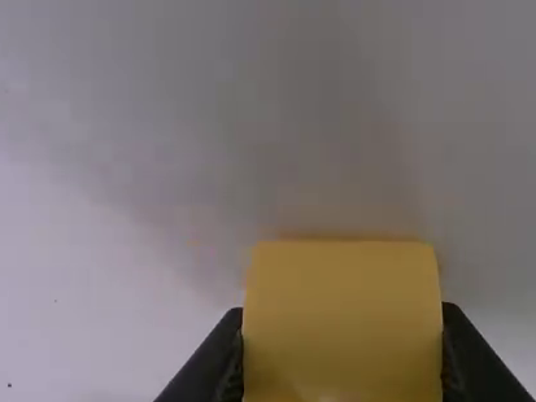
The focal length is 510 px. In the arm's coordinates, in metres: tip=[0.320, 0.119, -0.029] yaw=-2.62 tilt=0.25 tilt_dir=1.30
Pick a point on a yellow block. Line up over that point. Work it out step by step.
Yellow block: pixel (340, 330)
Going straight down, the gripper lands at: (345, 335)
Error right in the picture ≈ 0.001 m
Error up in the picture ≈ 0.011 m
Picture right, in the arm's axes = (cos(yaw), sin(yaw)) = (cos(-2.62), sin(-2.62)) = (-0.867, -0.498)
Picture up, in the arm's axes = (-sin(yaw), cos(yaw)) = (0.498, -0.867)
Move = error right × picture right + error up × picture up = 0.001 × (-0.867, -0.498) + 0.011 × (0.498, -0.867) = (0.005, -0.010) m
New position = tip + move = (0.320, 0.119) + (0.005, -0.010) = (0.325, 0.109) m
Length of the move = √(0.005² + (-0.010)²) = 0.011 m
Already lined up (within 0.02 m)? 0.011 < 0.02, so yes
